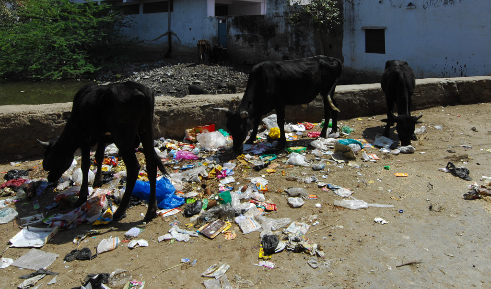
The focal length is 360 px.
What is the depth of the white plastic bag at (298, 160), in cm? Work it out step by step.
Endpoints: (287, 160), (310, 165)
Physical span ≈ 36.6 cm
Span in the image = √((310 − 287)² + (165 − 160)²) = 24 px
Distance from the camera = focal length × physical span / span in the image = 360 × 36.6 / 24 = 549.0 cm
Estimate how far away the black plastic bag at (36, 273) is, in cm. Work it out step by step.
Endpoints: (18, 278), (58, 273)
Physical span ≈ 34.4 cm
Span in the image = √((58 − 18)² + (278 − 273)²) = 40 px
Distance from the camera = focal length × physical span / span in the image = 360 × 34.4 / 40 = 309.6 cm
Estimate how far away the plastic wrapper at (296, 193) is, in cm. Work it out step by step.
Endpoints: (284, 189), (309, 195)
Physical span ≈ 31.5 cm
Span in the image = √((309 − 284)² + (195 − 189)²) = 26 px
Distance from the camera = focal length × physical span / span in the image = 360 × 31.5 / 26 = 436.2 cm
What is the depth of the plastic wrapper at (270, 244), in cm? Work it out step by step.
Endpoints: (270, 234), (270, 255)
Physical span ≈ 18.9 cm
Span in the image = 255 − 234 = 21 px
Distance from the camera = focal length × physical span / span in the image = 360 × 18.9 / 21 = 324.0 cm
